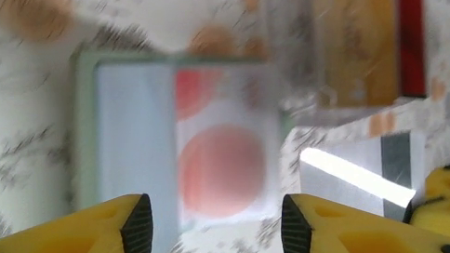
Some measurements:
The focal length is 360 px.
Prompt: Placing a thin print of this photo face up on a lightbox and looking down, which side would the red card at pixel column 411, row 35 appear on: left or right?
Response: right

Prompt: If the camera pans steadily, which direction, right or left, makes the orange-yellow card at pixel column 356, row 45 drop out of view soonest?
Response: left

